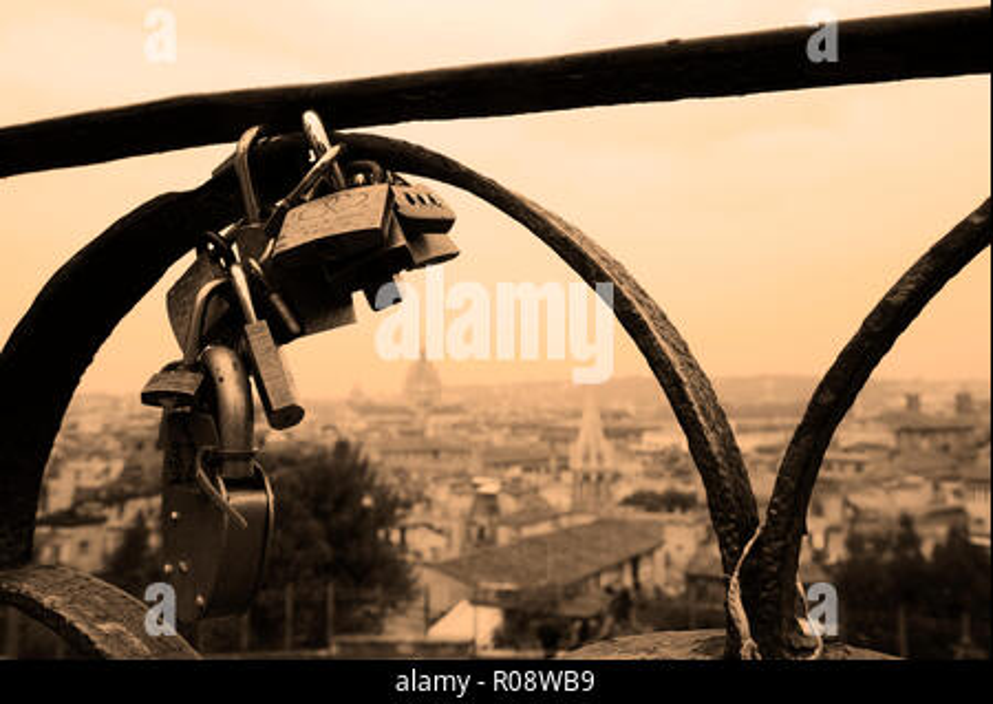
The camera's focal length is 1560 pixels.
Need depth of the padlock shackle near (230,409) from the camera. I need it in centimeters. 62 centimeters.
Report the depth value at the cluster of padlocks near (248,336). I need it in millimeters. 619 millimeters.
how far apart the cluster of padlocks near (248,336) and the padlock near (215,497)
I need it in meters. 0.07 meters.
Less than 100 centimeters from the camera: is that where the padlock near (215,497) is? Yes.
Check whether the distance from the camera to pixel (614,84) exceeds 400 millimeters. Yes.
